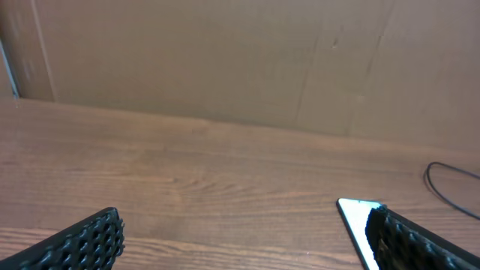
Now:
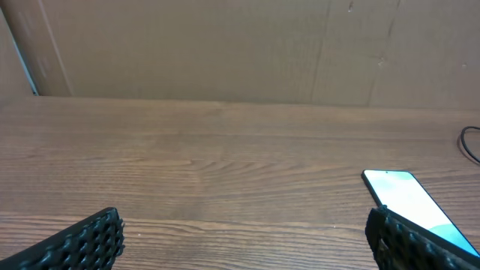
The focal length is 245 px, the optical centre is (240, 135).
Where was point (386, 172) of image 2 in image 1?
[359, 201]
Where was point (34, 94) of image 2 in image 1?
[15, 95]
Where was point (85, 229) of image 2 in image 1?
on the gripper
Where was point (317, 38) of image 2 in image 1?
[303, 69]
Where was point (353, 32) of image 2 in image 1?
[336, 67]
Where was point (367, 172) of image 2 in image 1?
[341, 200]
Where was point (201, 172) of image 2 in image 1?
[183, 190]
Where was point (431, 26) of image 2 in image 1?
[405, 69]
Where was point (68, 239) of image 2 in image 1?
on the gripper
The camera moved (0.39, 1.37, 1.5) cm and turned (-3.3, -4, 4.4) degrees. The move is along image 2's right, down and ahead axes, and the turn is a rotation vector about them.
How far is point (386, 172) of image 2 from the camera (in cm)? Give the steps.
Same point in image 1: (359, 201)
Lens distortion: small
Corrected for the turn = (359, 201) rotated by (3.3, 4, -4.4) degrees = (384, 178)
Parallax in y = 178 - 172 = 6 px, too small to triangulate
Depth by eye ~ 37.4 cm
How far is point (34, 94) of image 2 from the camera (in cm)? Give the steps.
Same point in image 1: (15, 95)
Lens distortion: small
Corrected for the turn = (15, 95) rotated by (3.3, 4, -4.4) degrees = (40, 99)
Parallax in x = 40 - 34 = 6 px, too small to triangulate
Depth by eye ~ 66.8 cm
